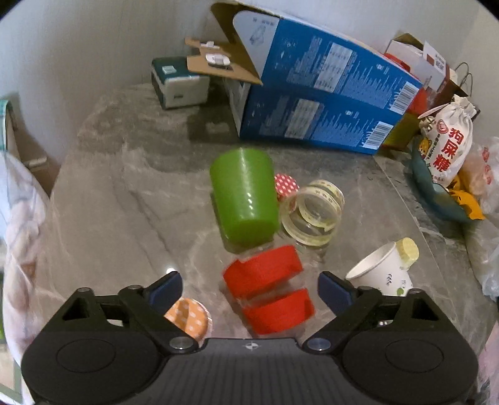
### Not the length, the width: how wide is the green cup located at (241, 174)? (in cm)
About 6.3 centimeters.

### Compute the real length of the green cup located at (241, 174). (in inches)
About 4.1 inches.

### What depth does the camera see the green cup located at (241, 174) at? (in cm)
About 22.6 centimeters.

